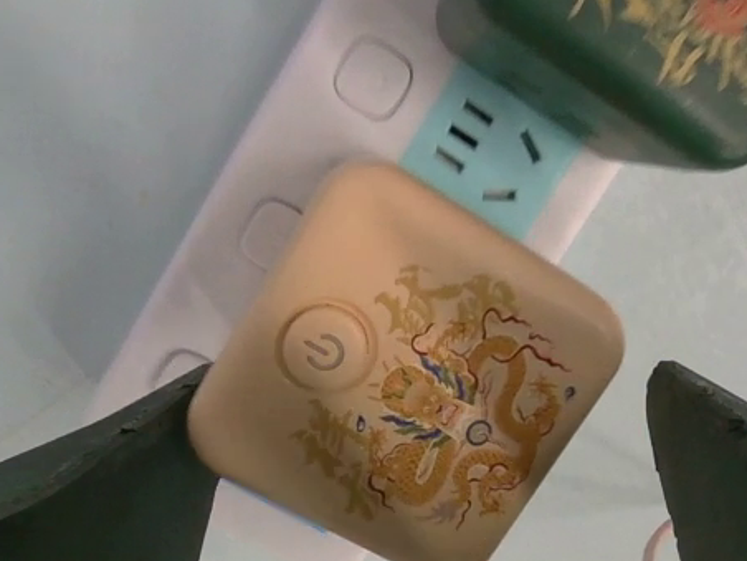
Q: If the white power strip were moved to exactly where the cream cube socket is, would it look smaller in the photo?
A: no
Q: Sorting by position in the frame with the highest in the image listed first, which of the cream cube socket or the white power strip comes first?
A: the white power strip
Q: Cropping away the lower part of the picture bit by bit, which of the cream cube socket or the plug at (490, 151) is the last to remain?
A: the plug
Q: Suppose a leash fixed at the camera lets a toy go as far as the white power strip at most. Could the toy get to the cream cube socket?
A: yes
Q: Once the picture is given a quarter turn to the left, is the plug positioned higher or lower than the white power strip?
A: higher
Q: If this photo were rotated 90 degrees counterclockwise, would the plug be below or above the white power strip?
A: above
